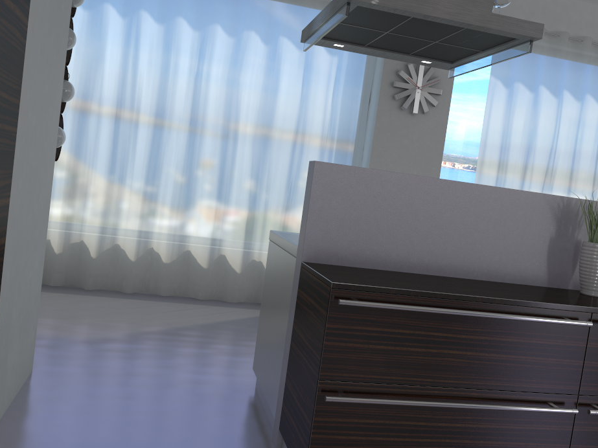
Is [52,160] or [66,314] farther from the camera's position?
[66,314]

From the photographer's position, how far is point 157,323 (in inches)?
173

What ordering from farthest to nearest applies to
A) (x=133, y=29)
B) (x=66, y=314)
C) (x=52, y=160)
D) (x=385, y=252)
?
(x=133, y=29) > (x=66, y=314) > (x=52, y=160) > (x=385, y=252)

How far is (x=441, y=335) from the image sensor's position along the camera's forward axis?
7.19 feet

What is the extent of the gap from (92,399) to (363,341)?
4.97 ft

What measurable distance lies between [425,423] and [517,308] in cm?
57

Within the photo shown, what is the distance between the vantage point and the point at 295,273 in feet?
8.57

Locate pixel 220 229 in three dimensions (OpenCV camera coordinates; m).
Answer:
(-0.74, 0.05, 5.40)

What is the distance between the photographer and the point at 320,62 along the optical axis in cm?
547

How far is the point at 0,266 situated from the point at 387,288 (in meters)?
1.37

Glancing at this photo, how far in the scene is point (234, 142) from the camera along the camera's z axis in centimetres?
535

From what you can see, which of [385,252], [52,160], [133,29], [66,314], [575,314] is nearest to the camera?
[575,314]

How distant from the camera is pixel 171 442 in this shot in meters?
2.50

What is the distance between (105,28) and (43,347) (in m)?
2.93

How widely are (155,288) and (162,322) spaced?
935mm

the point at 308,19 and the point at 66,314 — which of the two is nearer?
the point at 66,314

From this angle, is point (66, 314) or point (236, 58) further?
point (236, 58)

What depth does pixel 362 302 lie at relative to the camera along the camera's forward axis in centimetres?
206

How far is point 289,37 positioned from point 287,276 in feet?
10.8

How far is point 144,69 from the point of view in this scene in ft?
16.7

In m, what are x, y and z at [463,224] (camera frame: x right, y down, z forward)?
(0.77, 0.00, 2.69)

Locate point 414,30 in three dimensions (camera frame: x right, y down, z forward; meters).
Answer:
(0.59, -0.98, 2.92)

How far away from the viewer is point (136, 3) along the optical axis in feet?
16.5
